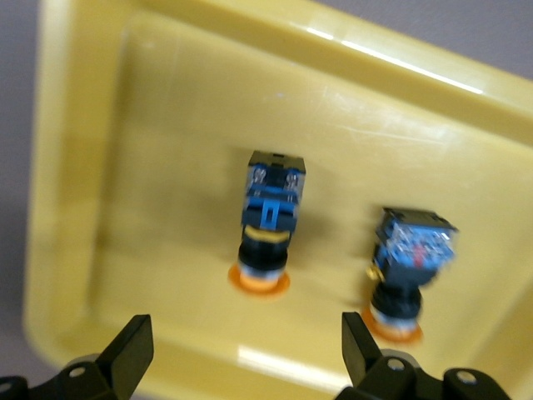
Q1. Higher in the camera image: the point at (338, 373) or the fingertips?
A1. The fingertips.

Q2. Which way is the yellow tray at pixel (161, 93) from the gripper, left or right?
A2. Left.

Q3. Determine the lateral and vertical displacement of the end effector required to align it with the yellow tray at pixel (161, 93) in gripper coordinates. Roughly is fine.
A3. Left by 5 cm, up by 12 cm.

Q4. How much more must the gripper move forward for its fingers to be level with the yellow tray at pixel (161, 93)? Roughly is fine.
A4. Approximately 3 cm.

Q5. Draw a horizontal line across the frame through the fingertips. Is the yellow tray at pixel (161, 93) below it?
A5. No.

